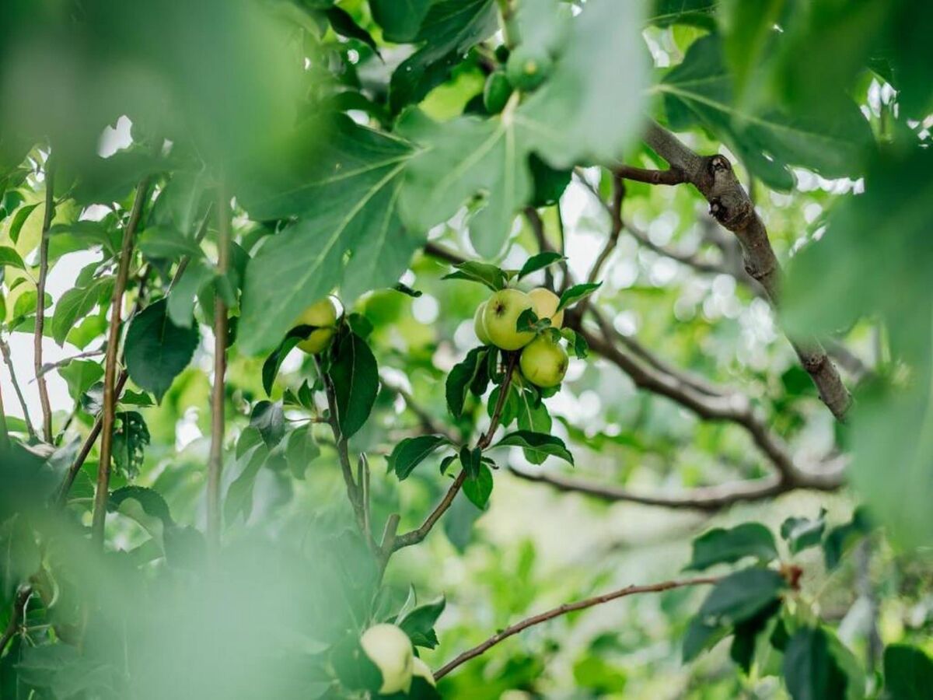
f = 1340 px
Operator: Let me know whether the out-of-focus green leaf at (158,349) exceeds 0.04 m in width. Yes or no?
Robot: Yes.
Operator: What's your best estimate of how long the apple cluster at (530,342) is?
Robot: Around 0.091 m.
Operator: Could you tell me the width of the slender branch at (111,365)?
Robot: Around 0.007 m.
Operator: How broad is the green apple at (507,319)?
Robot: Around 0.049 m.
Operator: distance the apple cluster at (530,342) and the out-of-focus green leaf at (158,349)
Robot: Around 0.305 m.
